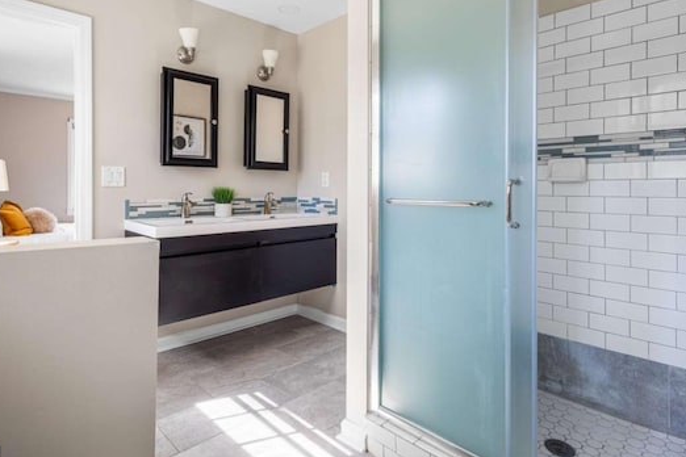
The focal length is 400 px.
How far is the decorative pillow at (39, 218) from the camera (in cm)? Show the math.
Endpoints: (27, 219), (57, 219)
Physical size ~ 32.9 cm
Size in the image = 57 - 27 = 30 px
Distance = focal length * physical size / size in the image = 400 * 32.9 / 30 = 438.7 cm
